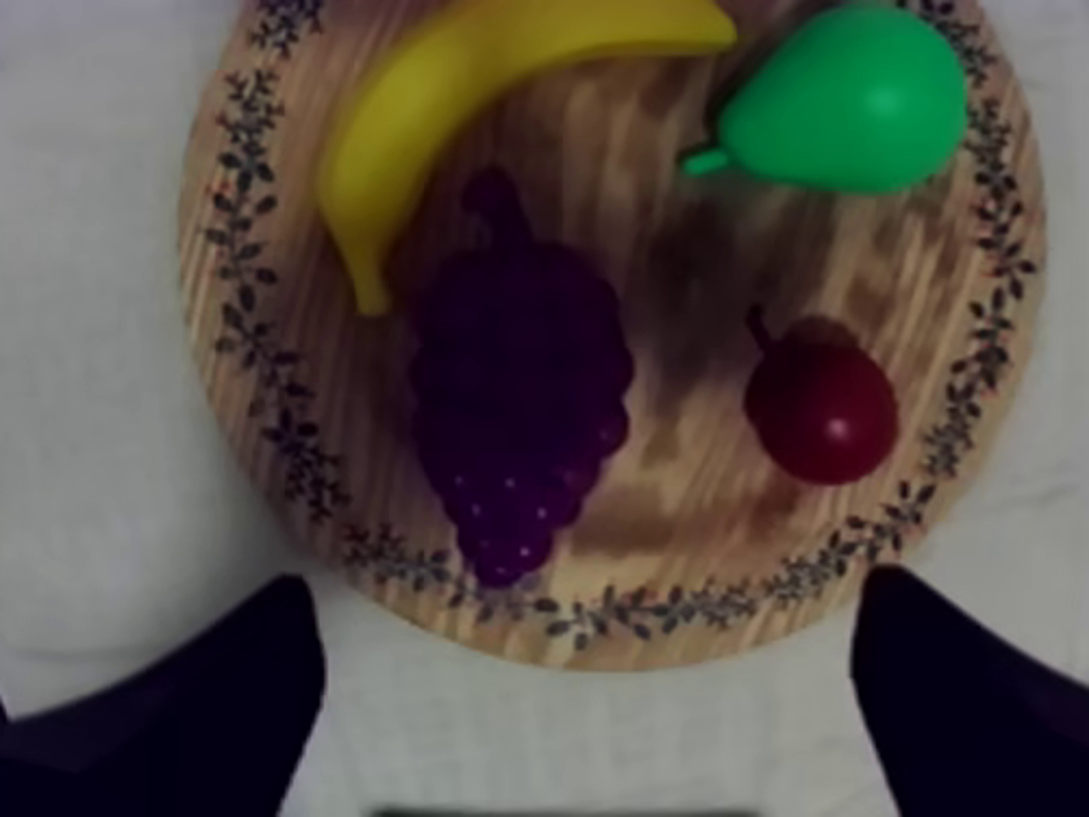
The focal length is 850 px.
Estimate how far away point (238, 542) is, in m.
0.272
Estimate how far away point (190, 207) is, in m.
0.234
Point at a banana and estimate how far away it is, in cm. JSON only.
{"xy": [477, 88], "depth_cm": 22.3}
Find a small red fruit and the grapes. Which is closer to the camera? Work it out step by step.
Small red fruit: pixel (820, 409), depth ≈ 25.6 cm
Grapes: pixel (514, 394), depth ≈ 23.1 cm
Compare the depths: 23.1 < 25.6
Answer: grapes
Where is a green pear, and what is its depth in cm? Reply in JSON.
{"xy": [846, 105], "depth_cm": 22.5}
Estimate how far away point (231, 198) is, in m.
0.238
